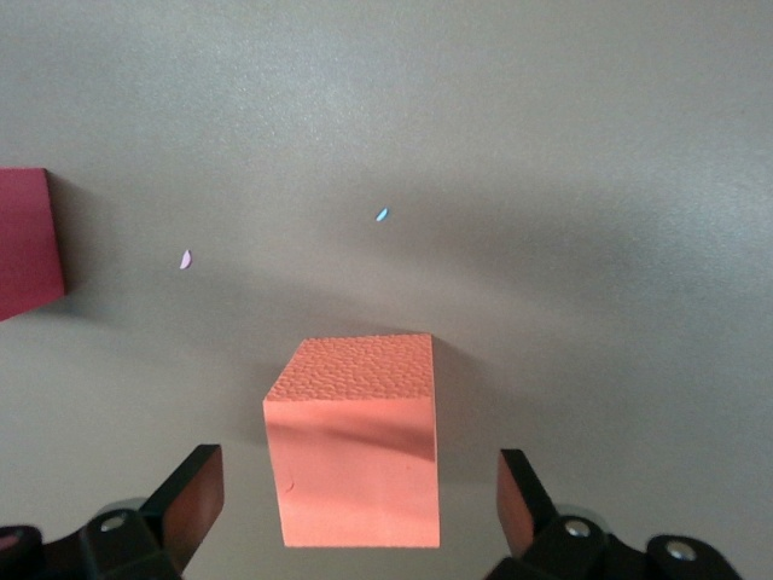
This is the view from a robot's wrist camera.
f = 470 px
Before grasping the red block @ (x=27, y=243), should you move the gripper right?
No
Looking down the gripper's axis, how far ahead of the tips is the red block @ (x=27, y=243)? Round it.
4 cm in the pointing direction.
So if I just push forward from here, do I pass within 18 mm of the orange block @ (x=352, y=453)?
Yes
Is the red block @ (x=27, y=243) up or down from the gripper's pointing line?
Shift up.
